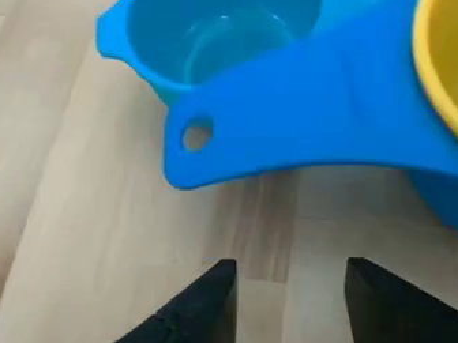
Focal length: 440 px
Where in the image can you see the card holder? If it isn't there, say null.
null
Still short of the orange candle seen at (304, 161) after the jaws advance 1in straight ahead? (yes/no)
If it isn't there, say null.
null
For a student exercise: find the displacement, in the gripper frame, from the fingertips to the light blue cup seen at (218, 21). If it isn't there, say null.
0.9in to the left; 2.3in up; 3.0in forward.
